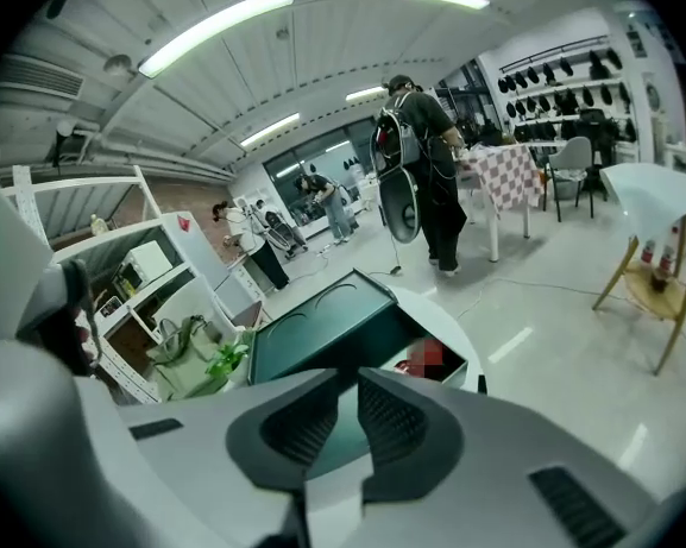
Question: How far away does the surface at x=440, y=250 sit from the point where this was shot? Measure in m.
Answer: I'd say 1.164 m.

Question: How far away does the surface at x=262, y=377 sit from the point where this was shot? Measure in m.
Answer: I'd say 0.222 m.

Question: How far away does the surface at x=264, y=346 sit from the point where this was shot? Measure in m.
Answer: I'd say 0.284 m.

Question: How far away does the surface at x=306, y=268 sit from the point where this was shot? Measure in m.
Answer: I'd say 2.928 m.

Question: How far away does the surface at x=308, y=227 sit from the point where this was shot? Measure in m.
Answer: I'd say 4.590 m.

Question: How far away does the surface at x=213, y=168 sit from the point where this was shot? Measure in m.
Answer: I'd say 2.847 m.

